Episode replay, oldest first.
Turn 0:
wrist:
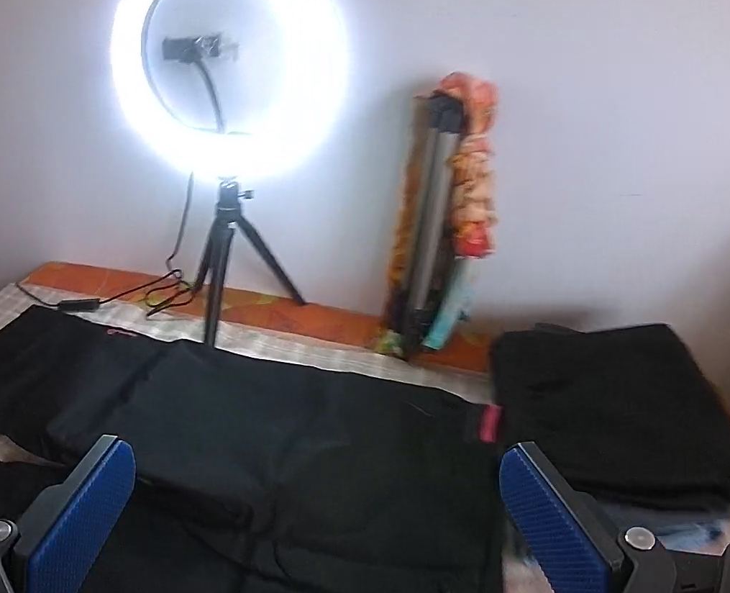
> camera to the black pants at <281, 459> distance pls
35cm
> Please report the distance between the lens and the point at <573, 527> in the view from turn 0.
7cm
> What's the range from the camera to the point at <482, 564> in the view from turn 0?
29cm
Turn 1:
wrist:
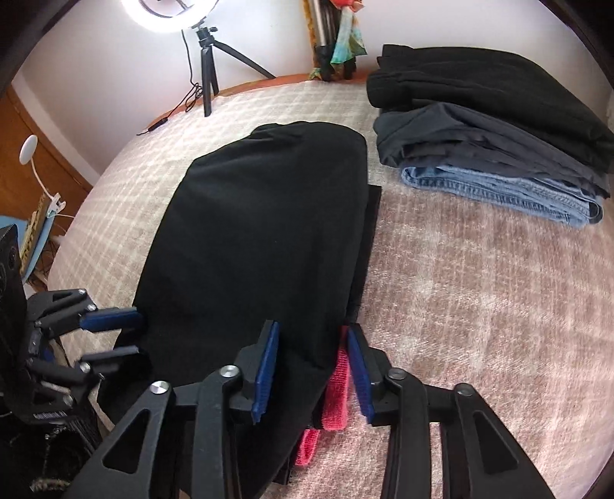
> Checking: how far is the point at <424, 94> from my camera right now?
12cm
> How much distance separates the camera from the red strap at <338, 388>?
10cm
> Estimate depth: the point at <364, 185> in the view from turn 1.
14cm
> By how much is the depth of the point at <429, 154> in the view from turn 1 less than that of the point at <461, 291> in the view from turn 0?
32cm
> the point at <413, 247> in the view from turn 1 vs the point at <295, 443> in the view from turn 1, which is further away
The point at <413, 247> in the view from turn 1
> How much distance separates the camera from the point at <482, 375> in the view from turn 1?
10cm
